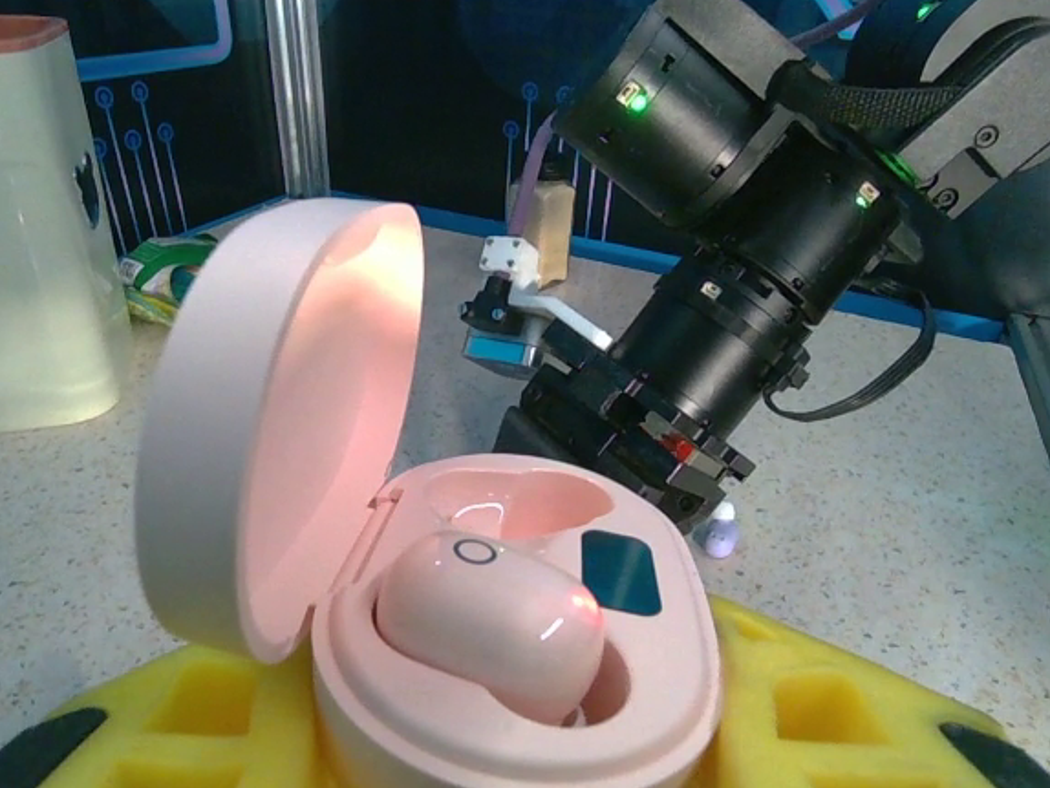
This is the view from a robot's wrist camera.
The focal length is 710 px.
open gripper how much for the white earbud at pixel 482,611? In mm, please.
12 mm.
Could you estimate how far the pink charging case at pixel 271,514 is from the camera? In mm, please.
65 mm.
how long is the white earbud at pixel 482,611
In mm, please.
20 mm.
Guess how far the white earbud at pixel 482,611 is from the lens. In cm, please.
5.9 cm.
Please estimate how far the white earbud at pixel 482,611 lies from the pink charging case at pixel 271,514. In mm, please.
21 mm.
